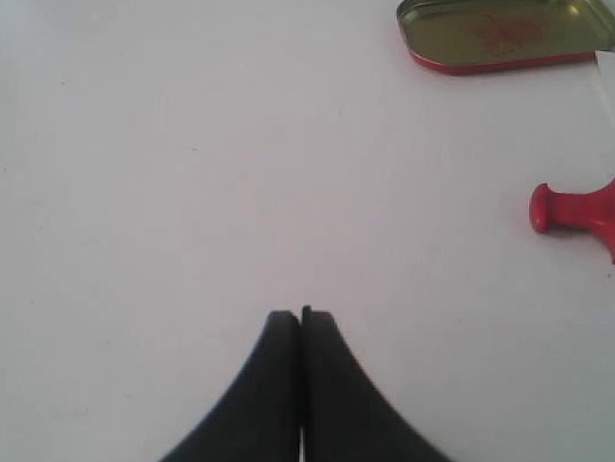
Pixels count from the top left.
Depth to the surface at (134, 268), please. It's about 25.9 cm away.
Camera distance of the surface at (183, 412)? Its depth is about 21.7 cm.
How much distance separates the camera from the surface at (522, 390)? 22.0 cm.
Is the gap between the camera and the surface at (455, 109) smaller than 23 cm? no
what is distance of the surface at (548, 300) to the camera 24.4 cm.
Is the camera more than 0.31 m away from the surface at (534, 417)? no
